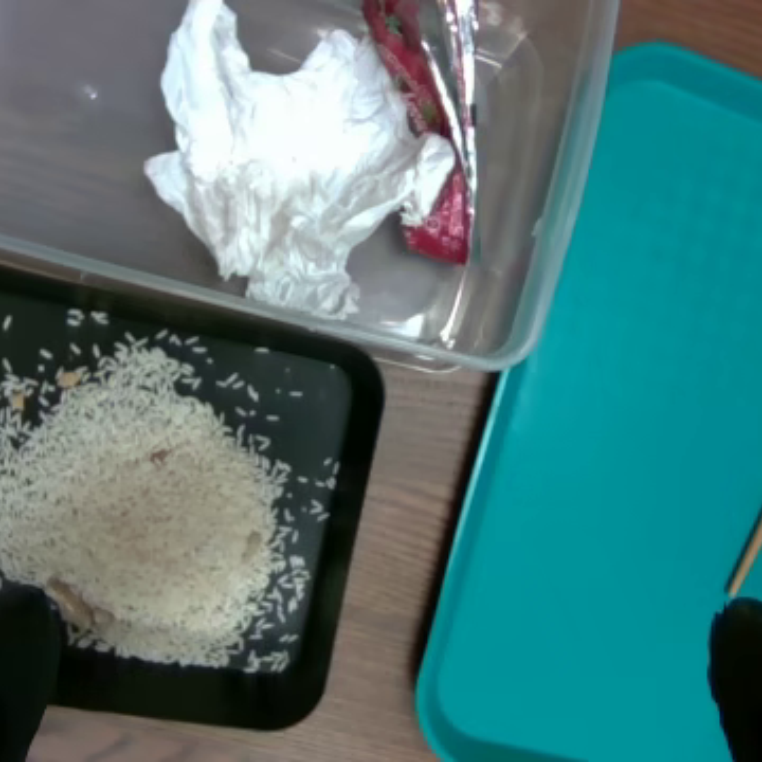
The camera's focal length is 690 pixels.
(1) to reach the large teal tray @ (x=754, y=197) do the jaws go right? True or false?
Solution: true
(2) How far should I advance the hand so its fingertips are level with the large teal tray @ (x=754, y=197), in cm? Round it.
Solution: Something like 34 cm.
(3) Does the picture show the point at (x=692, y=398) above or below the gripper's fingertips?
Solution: In the picture, the point at (x=692, y=398) is above the gripper's fingertips.
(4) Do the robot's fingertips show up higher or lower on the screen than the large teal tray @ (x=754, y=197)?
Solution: The robot's fingertips are lower in the shot.
